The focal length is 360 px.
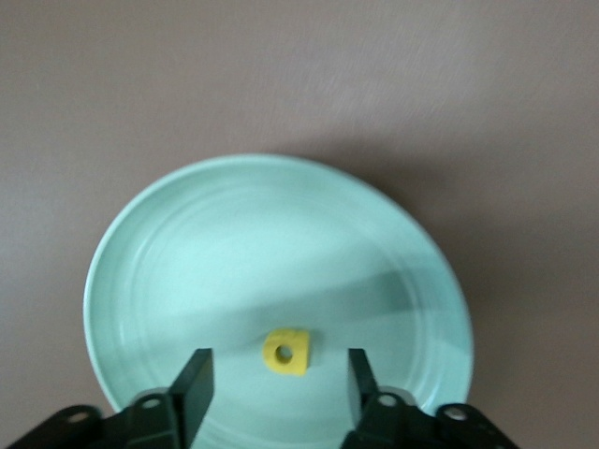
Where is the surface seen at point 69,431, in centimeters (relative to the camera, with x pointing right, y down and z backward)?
(-6.3, 5.5, -9.8)

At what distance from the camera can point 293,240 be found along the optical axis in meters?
0.183

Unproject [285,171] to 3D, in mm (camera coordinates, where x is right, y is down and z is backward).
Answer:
(-7, -26, -164)

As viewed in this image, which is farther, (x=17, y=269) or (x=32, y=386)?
(x=32, y=386)

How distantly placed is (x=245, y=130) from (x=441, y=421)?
146mm

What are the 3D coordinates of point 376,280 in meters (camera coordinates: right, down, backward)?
(0.037, 0.025, -0.179)

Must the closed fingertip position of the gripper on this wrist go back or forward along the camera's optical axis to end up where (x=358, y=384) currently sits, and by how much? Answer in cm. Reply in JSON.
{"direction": "back", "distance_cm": 3.9}

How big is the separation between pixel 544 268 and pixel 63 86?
0.261m

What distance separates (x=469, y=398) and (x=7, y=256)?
0.285 metres

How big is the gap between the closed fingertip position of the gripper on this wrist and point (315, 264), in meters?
0.051

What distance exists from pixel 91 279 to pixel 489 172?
0.200 metres

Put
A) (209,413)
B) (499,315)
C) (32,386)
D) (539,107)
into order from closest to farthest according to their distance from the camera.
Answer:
(539,107) → (499,315) → (209,413) → (32,386)

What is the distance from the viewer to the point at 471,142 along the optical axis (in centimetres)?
16.4

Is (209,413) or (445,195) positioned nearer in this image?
(445,195)

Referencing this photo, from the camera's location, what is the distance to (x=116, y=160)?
0.194 m

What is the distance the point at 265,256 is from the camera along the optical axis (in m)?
0.187

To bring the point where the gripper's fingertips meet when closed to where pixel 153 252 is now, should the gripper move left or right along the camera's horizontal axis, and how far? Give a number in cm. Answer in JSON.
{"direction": "left", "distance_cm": 6.9}

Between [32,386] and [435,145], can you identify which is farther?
[32,386]

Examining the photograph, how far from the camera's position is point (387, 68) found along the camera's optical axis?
0.162 m

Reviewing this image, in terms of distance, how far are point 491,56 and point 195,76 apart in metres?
0.136

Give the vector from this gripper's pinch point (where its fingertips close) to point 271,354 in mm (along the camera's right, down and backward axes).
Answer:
(-6, 4, -28)

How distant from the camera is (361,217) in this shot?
16.7cm

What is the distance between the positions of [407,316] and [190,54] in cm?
16.7

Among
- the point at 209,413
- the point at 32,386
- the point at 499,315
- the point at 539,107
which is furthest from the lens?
the point at 32,386

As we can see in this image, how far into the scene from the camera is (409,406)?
0.116m

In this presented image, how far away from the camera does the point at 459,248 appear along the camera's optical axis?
178 mm

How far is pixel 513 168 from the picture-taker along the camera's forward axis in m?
0.164
